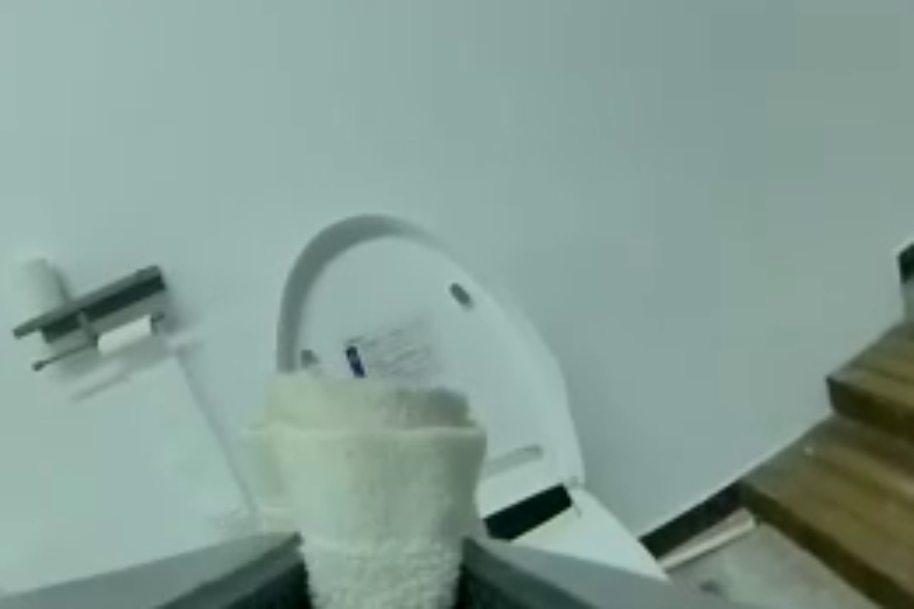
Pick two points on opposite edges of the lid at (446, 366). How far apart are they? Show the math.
Real size ~ 54.9 cm
Endpoints: (296, 259), (578, 460)
Apparent size = sqrt((578 - 296)**2 + (460 - 259)**2) = 346 px
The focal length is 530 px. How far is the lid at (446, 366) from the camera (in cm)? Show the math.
Distance = focal length * real size / apparent size = 530 * 54.9 / 346 = 84.1 cm
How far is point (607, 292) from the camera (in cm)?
101.5
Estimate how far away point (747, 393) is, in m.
1.065
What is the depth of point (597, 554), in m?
0.631
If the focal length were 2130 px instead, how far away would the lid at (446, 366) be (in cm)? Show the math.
Distance = focal length * real size / apparent size = 2130 * 54.9 / 346 = 338.0 cm
